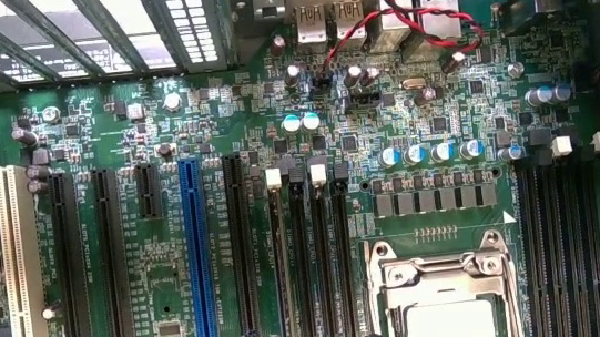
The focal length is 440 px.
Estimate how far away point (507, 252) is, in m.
0.214
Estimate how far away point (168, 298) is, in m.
0.211
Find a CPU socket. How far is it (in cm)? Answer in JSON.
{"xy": [453, 314], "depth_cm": 20.9}
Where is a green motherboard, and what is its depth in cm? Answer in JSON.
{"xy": [154, 267], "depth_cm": 21.1}
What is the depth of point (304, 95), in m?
0.213
